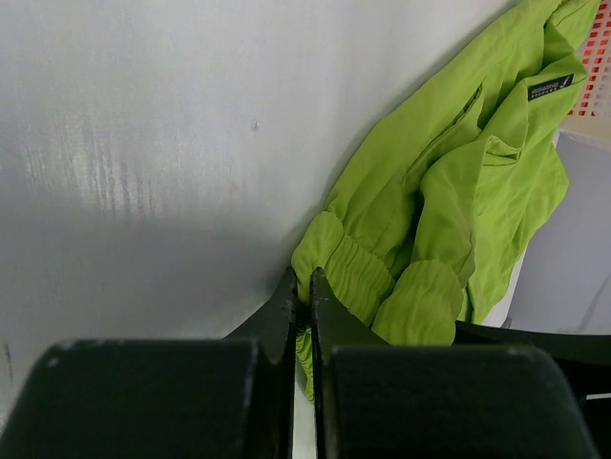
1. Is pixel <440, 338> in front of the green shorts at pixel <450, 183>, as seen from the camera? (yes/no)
Yes.
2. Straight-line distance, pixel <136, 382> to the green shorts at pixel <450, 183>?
About 7.2 in.
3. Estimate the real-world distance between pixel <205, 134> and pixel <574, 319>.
About 34.2 in.
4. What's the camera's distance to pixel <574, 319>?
About 28.6 in.
